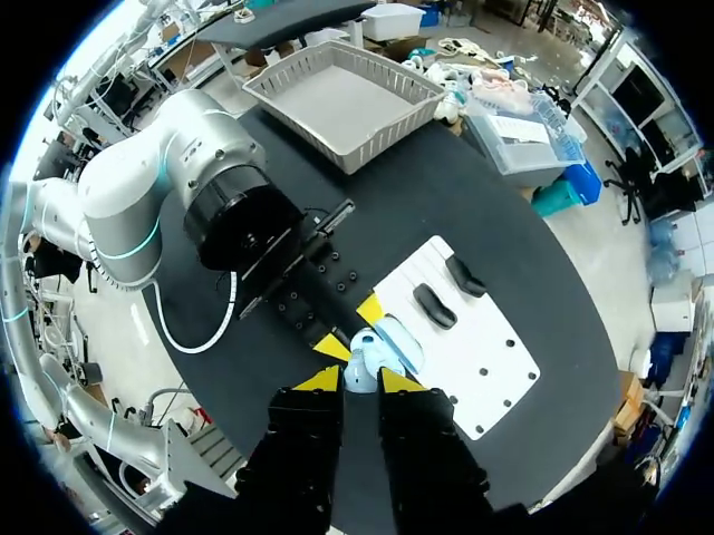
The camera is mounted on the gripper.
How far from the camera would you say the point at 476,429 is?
Roughly 11.2 in from the viewpoint.
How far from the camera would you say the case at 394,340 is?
Roughly 6.2 in from the viewpoint.
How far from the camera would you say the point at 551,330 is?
Roughly 12.0 in from the viewpoint.
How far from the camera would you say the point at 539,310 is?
Roughly 12.2 in from the viewpoint.
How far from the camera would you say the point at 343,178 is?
Roughly 14.1 in from the viewpoint.
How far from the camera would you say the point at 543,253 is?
Roughly 12.7 in from the viewpoint.
